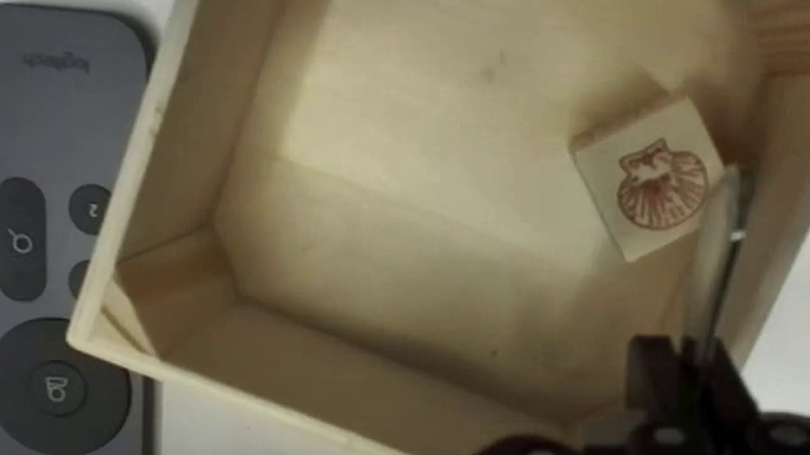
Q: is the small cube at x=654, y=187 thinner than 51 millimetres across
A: Yes
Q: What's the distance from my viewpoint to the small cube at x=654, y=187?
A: 209 millimetres.
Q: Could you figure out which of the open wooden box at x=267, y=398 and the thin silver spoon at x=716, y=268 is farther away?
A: I'd go with the open wooden box.
